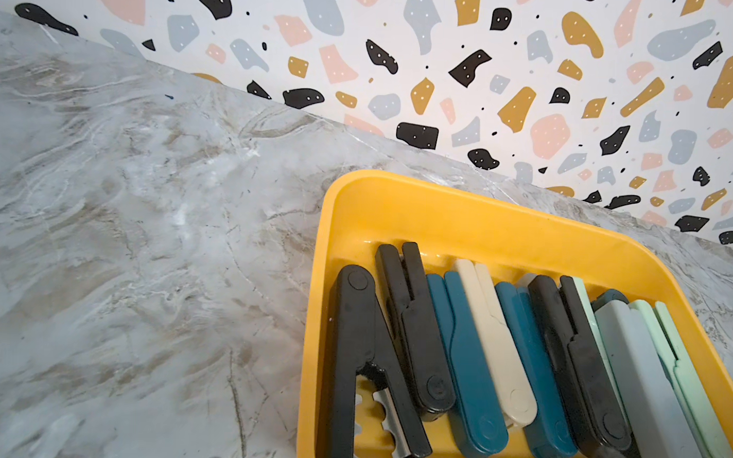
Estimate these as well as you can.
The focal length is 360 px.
Input: Tell me the distance from the viewpoint to the spot at (x=385, y=284). (Unit: cm) Number only.
Output: 29.1
Input: Now find how far the spot at (x=442, y=220) is from the spot at (x=530, y=349). (Unit: cm) Number only.
Output: 12.6
Input: Which one's further back, the spot at (x=480, y=156) or the spot at (x=141, y=128)?
Output: spot at (x=480, y=156)
Input: How far off is the spot at (x=342, y=333) from whoever took this picture? (Unit: cm) Number only.
Output: 24.1
Input: How much is the distance from the spot at (x=385, y=284) to the spot at (x=332, y=331)? (Unit: cm) Number only.
Output: 6.1
Input: depth from camera for the spot at (x=530, y=349)
(Unit: cm) Number only.
Output: 27.1
